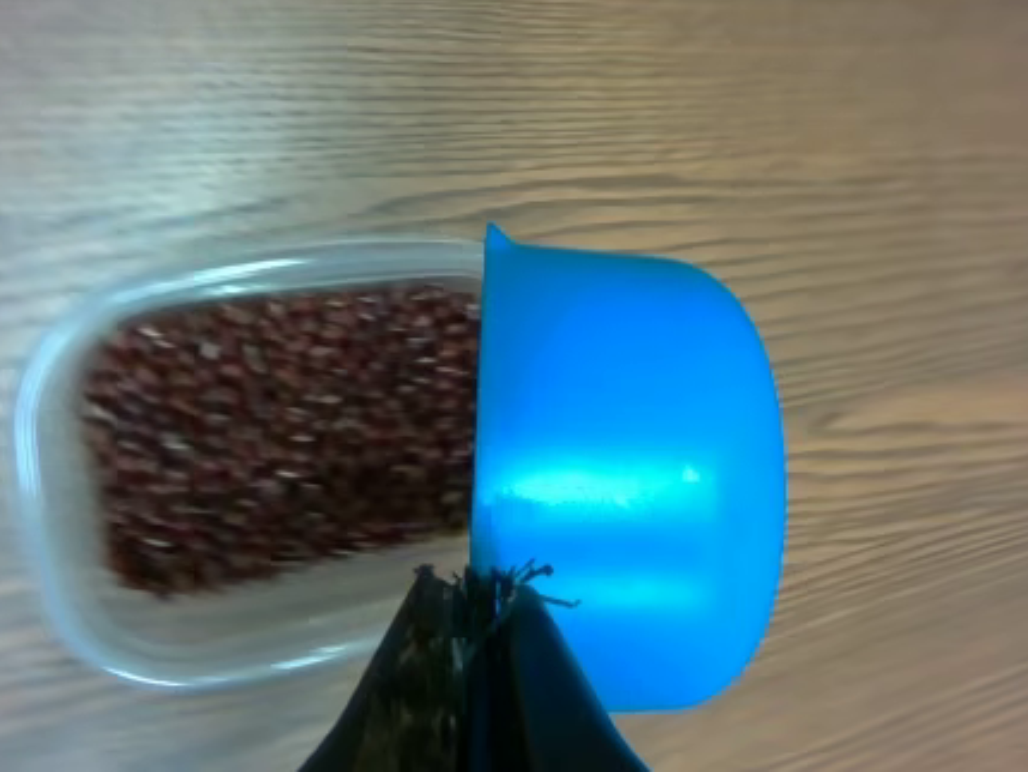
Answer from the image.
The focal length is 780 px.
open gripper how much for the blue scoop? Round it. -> 4 cm
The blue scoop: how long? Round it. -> 7 cm
